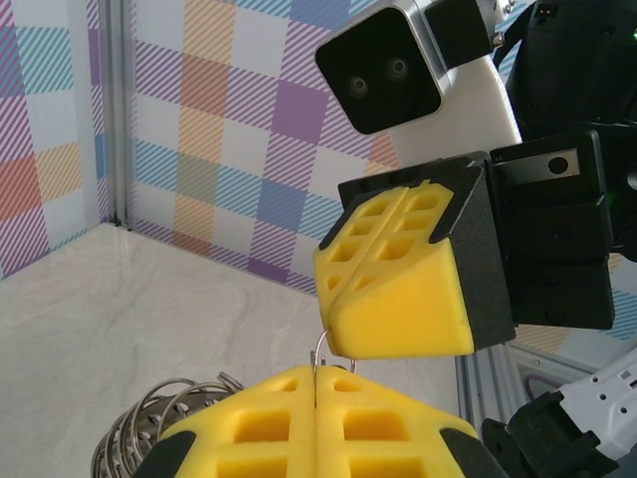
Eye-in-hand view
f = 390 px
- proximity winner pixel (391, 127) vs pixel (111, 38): Pixel (391, 127).
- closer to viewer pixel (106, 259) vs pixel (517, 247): Pixel (517, 247).
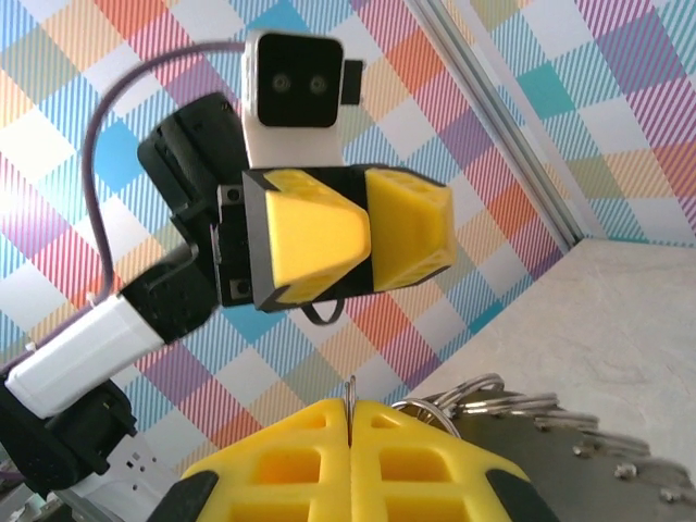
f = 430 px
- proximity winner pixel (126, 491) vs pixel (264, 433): Pixel (264, 433).
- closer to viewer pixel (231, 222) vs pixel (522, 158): Pixel (231, 222).
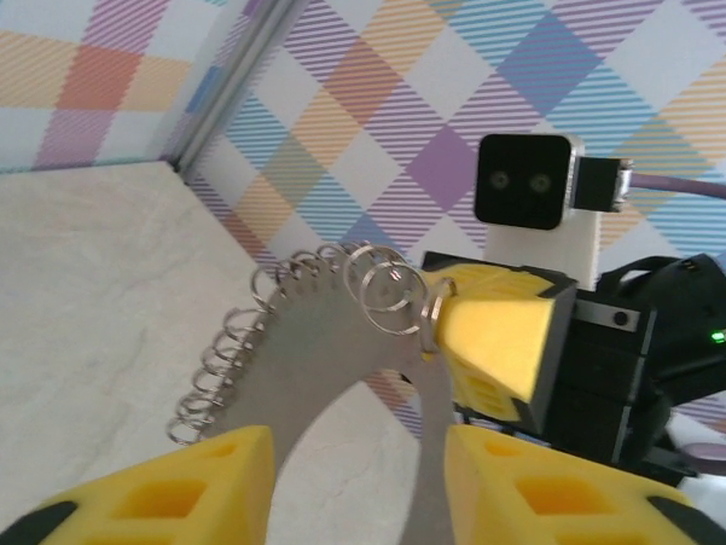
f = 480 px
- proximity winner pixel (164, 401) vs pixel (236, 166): Pixel (164, 401).
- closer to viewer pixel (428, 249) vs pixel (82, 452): Pixel (82, 452).
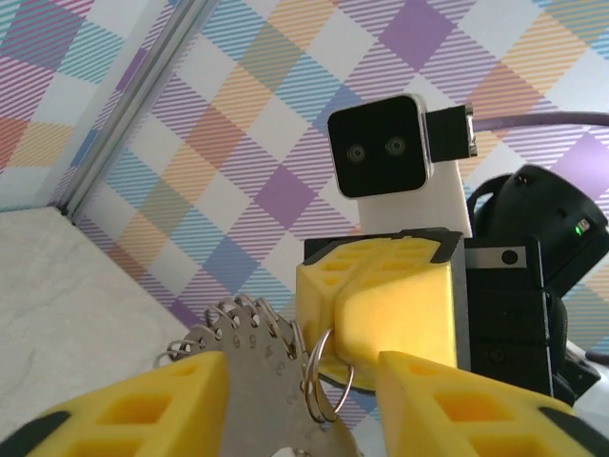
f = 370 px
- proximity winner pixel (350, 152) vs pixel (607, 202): Pixel (350, 152).
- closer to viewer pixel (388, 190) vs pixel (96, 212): Pixel (388, 190).
